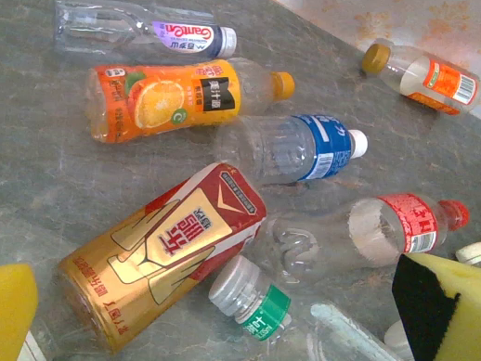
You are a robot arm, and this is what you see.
Which direction, left or right, would you tug the gold-and-red bottle near (158, 254) to get it nearer the middle of the image?
Answer: right
Was the camera aimed too far left to have the gold-and-red bottle near (158, 254) centred?
Answer: no
